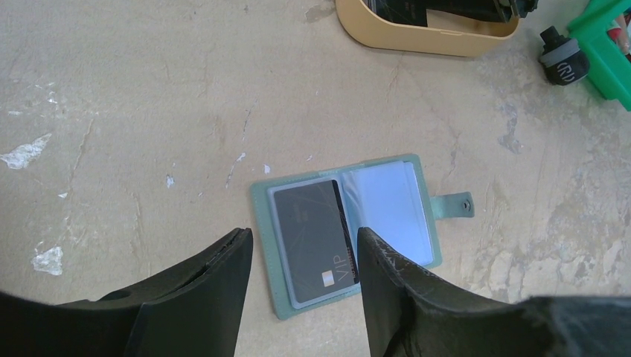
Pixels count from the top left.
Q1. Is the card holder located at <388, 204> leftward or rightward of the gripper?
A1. Right

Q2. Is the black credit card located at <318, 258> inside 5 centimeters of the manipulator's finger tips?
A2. No

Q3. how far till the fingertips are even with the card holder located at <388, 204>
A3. 0.089 meters

